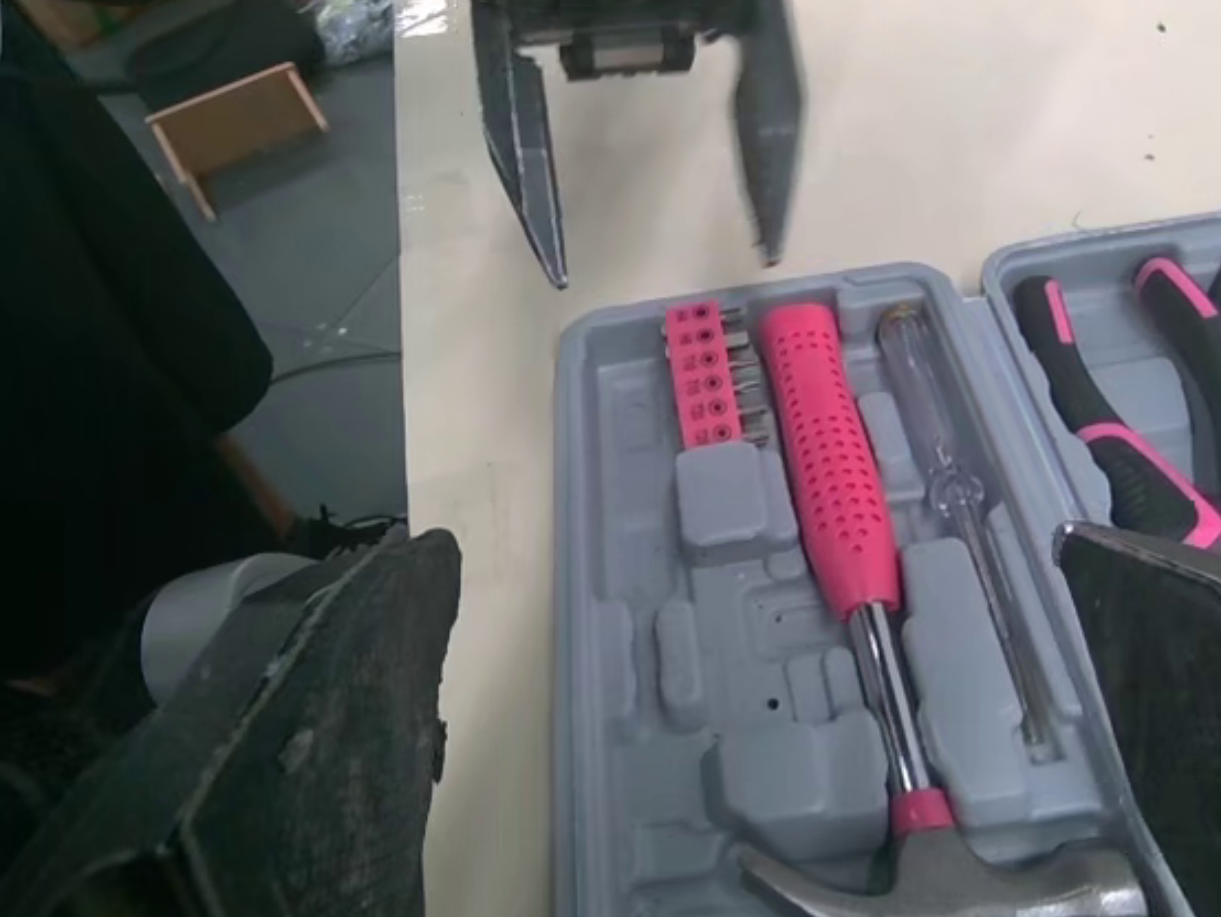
(1) Can you tell whether the pink bit strip is broader than 3 cm?
A) Yes B) No
Solution: B) No
